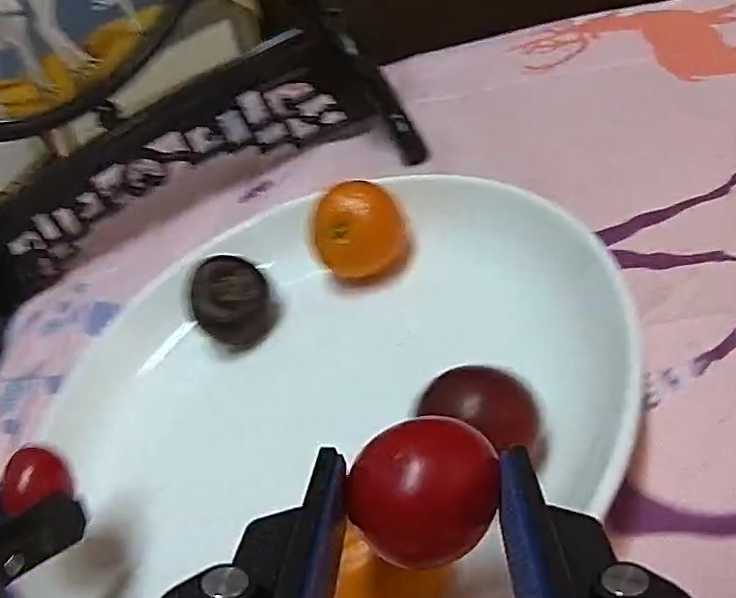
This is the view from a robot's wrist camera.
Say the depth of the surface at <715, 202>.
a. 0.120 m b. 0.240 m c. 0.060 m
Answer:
b
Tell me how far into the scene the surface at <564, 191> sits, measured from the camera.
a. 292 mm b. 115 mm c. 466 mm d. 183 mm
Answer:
a
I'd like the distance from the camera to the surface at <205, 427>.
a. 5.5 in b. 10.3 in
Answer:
b
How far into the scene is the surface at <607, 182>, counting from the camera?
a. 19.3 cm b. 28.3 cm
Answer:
b
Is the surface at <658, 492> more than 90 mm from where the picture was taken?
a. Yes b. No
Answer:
a
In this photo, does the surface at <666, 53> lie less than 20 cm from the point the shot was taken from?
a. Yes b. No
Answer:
b
